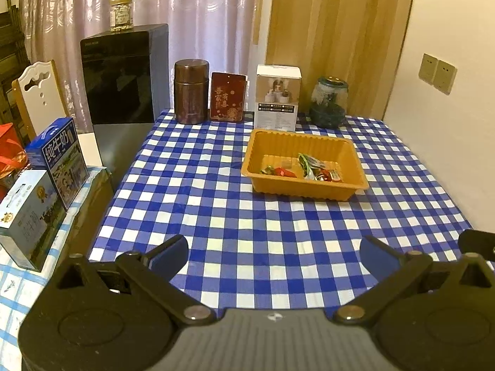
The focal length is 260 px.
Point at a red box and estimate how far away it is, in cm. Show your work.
Position in the image: (228, 97)
Edges: (210, 96), (244, 98)
Size in the image = sqrt((244 - 210)^2 + (98 - 96)^2) = 34 px
Actual size: about 10.8 cm
Distance from the camera = focal length * actual size / size in the image = 260 * 10.8 / 34 = 82.6 cm
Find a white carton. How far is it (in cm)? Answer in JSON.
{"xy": [278, 97], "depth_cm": 76.8}
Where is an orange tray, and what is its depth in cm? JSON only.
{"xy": [305, 186], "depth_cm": 55.2}
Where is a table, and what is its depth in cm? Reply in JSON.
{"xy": [246, 232], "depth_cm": 48.7}
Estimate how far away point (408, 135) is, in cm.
85.0
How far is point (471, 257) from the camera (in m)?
0.08
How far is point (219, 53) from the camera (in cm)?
154.9
